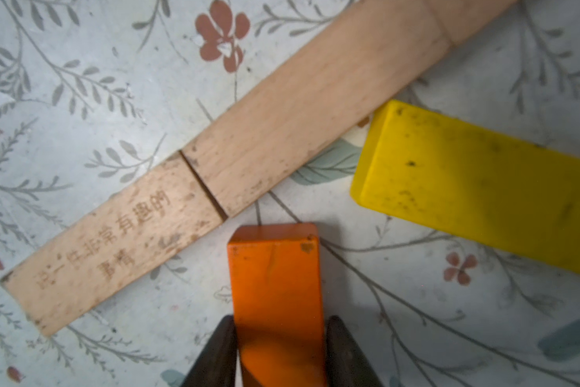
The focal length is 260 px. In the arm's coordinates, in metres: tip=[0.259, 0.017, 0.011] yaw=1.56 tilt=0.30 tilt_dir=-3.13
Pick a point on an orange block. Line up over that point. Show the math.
Orange block: at (272, 272)
Going straight down, the gripper lands at: (284, 331)
Error right in the image ≈ -0.003 m
Error up in the image ≈ 0.026 m
Image right, in the arm's axes = (cos(yaw), sin(yaw)) = (cos(1.56), sin(1.56)) = (0.011, 1.000)
Image up, in the arm's axes = (-sin(yaw), cos(yaw)) = (-1.000, 0.011)
Move = error right · image right + error up · image up = -0.003 · (0.011, 1.000) + 0.026 · (-1.000, 0.011) = (-0.026, -0.003) m
Goal = tip + move = (0.259, 0.017) + (-0.026, -0.003) = (0.233, 0.014) m
Length of the move = √((-0.026)² + (-0.003)²) = 0.026 m
Lined up before moving (within 0.02 m)? 0.026 ≥ 0.02, so no
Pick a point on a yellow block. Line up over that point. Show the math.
Yellow block: at (509, 195)
Going straight down, the gripper lands at: (284, 331)
Error right in the image ≈ 0.064 m
Error up in the image ≈ 0.050 m
Image right, in the arm's axes = (cos(yaw), sin(yaw)) = (cos(1.56), sin(1.56)) = (0.011, 1.000)
Image up, in the arm's axes = (-sin(yaw), cos(yaw)) = (-1.000, 0.011)
Move = error right · image right + error up · image up = 0.064 · (0.011, 1.000) + 0.050 · (-1.000, 0.011) = (-0.049, 0.065) m
Goal = tip + move = (0.259, 0.017) + (-0.049, 0.065) = (0.210, 0.082) m
Length of the move = √((-0.049)² + 0.065²) = 0.081 m
Lined up before moving (within 0.02 m)? 0.081 ≥ 0.02, so no
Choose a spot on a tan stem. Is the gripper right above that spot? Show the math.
Tan stem: at (285, 113)
Going straight down, the gripper lands at: (284, 331)
Error right in the image ≈ 0.000 m
Error up in the image ≈ 0.070 m
Image right, in the arm's axes = (cos(yaw), sin(yaw)) = (cos(1.56), sin(1.56)) = (0.011, 1.000)
Image up, in the arm's axes = (-sin(yaw), cos(yaw)) = (-1.000, 0.011)
Move = error right · image right + error up · image up = 0.000 · (0.011, 1.000) + 0.070 · (-1.000, 0.011) = (-0.070, 0.001) m
Goal = tip + move = (0.259, 0.017) + (-0.070, 0.001) = (0.189, 0.018) m
Length of the move = √((-0.070)² + 0.001²) = 0.070 m
Lined up (within 0.02 m)? 0.070 ≥ 0.02, so no
